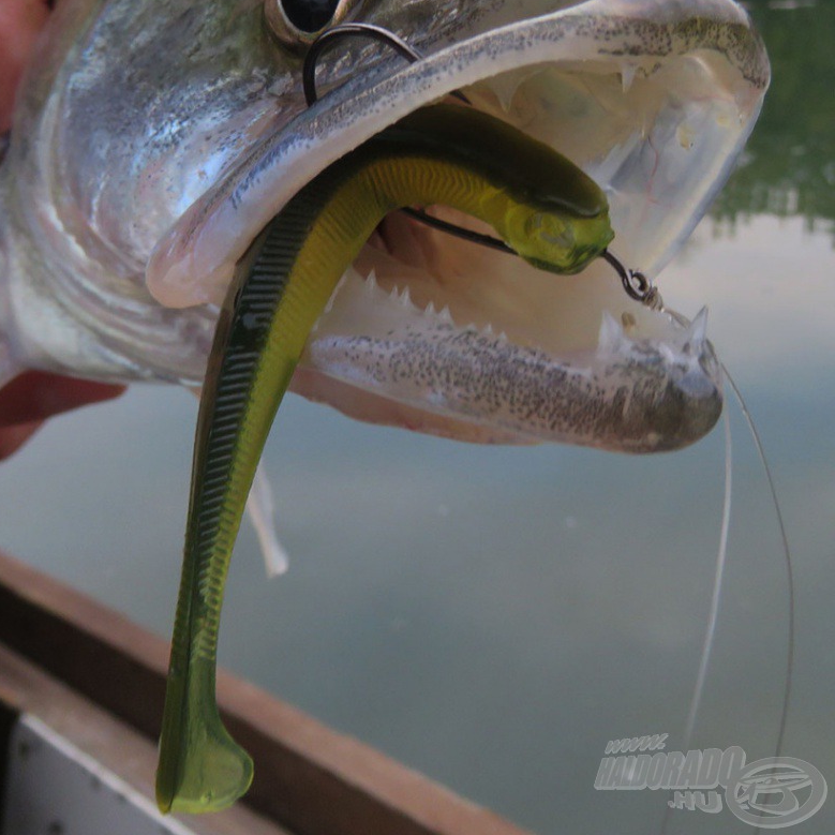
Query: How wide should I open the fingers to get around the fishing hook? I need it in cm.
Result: About 2cm across.
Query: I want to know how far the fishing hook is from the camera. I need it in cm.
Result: I'd estimate 21cm.
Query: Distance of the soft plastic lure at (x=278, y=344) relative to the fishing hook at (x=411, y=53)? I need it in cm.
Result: About 5cm, straight-line.
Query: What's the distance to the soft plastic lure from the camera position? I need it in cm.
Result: Roughly 19cm from the viewpoint.
